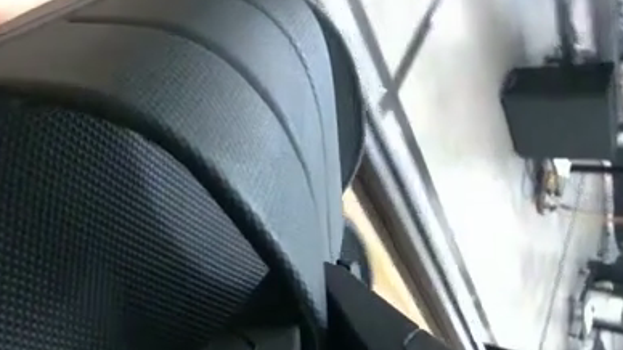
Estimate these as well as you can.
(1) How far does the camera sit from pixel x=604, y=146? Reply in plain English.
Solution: Close to 3.33 m.
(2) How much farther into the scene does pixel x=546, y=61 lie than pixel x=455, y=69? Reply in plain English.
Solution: by 0.95 m
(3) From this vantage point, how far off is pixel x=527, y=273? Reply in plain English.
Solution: The depth is 4.24 m.
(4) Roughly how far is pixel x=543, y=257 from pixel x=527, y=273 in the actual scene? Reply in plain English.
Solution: Close to 0.47 m.
